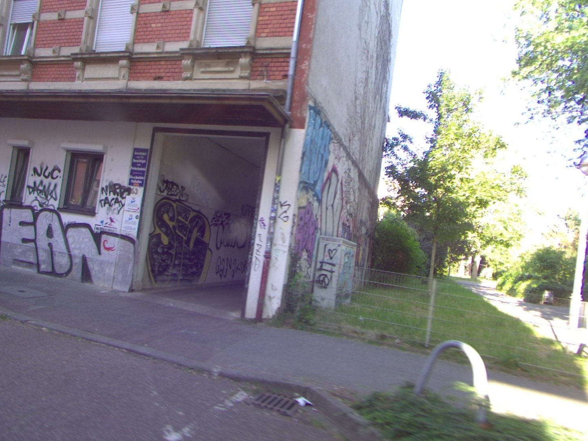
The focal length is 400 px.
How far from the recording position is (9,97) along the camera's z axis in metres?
7.85

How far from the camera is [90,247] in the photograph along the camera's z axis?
27.4ft

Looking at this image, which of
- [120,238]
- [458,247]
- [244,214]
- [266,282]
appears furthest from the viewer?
[458,247]

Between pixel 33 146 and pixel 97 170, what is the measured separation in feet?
5.45

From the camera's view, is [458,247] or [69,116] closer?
[69,116]

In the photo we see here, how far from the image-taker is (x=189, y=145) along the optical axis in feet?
30.8

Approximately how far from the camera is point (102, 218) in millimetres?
8338

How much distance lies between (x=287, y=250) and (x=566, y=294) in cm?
2064

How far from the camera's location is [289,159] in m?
7.19

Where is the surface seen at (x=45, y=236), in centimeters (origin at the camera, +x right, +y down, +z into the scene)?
(-558, 35, 878)

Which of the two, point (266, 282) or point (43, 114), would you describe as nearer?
point (266, 282)

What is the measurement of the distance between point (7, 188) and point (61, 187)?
1.77 meters

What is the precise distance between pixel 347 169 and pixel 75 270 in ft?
23.1

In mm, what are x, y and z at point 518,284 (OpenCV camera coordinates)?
(13960, 3821, 24707)

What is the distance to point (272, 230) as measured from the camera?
7045 mm

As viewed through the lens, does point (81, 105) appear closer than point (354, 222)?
Yes

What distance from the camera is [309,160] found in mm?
7546

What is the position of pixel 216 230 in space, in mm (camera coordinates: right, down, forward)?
(-2184, 264, 11087)

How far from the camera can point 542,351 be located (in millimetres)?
7390

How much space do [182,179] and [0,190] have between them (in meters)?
4.46

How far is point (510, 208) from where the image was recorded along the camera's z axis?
132ft

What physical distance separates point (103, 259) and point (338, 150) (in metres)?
5.81

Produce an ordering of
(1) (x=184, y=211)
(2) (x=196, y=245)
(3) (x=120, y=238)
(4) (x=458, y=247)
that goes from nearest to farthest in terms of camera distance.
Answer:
(3) (x=120, y=238)
(1) (x=184, y=211)
(2) (x=196, y=245)
(4) (x=458, y=247)
